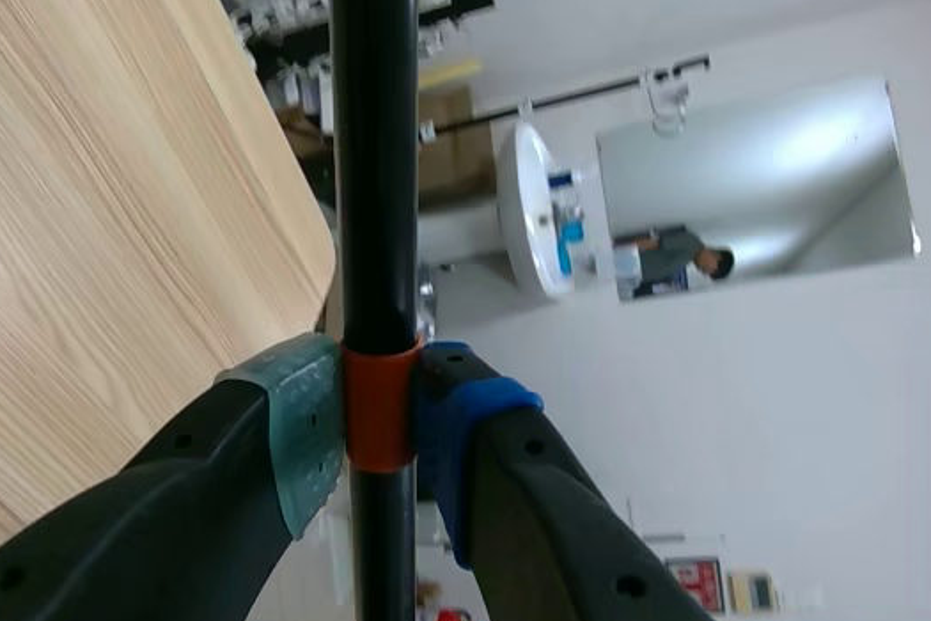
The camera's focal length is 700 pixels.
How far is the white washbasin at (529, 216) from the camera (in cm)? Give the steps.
Physical span ~ 50.8 cm
Endpoints: (514, 129), (544, 297)
Span in pixels = sqrt((544 - 514)**2 + (297 - 129)**2) = 171 px
Depth = focal length * physical span / span in pixels = 700 * 50.8 / 171 = 208.0 cm
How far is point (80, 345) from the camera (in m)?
0.36
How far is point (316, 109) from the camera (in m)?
2.07
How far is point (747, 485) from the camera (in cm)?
225.2
